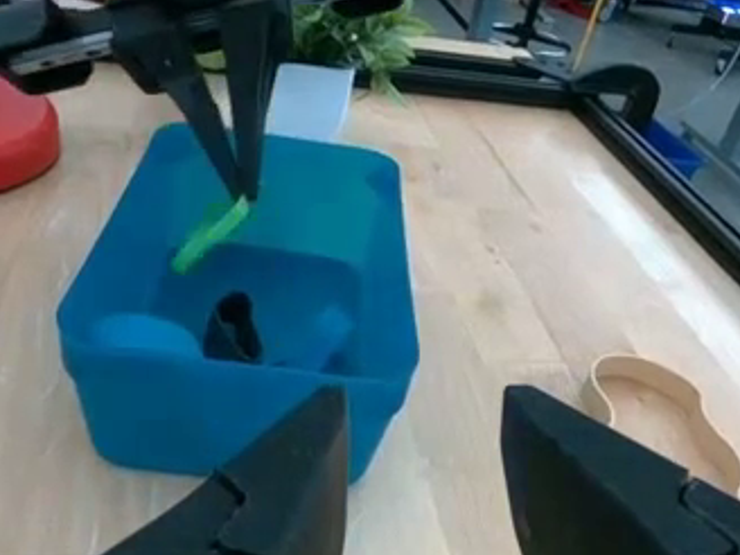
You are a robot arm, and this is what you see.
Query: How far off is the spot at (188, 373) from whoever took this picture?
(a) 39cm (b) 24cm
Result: (b)
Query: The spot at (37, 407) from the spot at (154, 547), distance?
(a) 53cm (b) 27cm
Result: (b)
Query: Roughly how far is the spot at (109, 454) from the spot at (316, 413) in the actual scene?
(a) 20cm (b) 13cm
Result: (a)
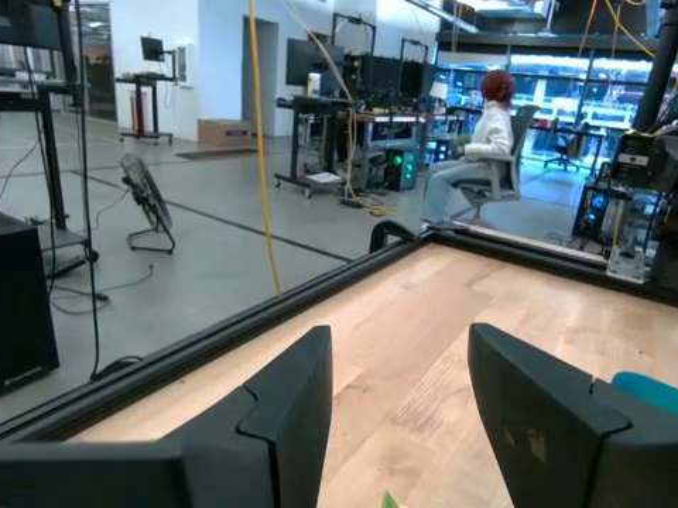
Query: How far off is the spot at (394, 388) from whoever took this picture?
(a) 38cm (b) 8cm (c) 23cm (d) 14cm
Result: (a)
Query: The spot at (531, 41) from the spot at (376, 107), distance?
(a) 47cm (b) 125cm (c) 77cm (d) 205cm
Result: (d)
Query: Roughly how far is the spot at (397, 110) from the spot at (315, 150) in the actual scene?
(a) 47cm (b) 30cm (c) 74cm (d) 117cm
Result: (d)
